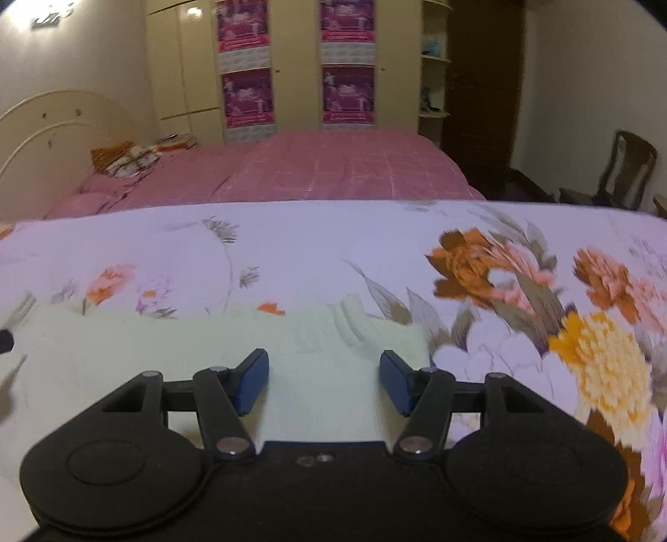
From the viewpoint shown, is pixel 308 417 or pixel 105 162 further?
pixel 105 162

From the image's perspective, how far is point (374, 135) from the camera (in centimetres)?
162.7

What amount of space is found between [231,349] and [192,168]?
156.1 centimetres

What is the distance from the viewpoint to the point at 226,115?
79.34 inches

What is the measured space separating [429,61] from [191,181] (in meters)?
2.161

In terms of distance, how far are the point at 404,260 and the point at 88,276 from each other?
1.047ft

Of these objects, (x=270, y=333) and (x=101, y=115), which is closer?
(x=270, y=333)

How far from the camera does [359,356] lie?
171 millimetres

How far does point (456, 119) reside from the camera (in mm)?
2378

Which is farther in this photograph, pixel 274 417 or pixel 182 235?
pixel 182 235

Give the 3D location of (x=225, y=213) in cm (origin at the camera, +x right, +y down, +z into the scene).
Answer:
(-11.6, -7.9, 33.0)

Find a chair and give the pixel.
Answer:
(621, 175)

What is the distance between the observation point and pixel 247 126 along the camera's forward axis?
2086 millimetres

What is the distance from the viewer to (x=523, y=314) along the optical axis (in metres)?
0.203

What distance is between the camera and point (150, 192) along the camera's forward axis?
4.002 feet

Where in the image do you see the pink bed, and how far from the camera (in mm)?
[333, 166], 1179 mm

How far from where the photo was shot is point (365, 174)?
109.8 centimetres

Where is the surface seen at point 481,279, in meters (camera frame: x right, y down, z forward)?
(0.127, -0.004, 0.236)

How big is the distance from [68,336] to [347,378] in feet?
0.762
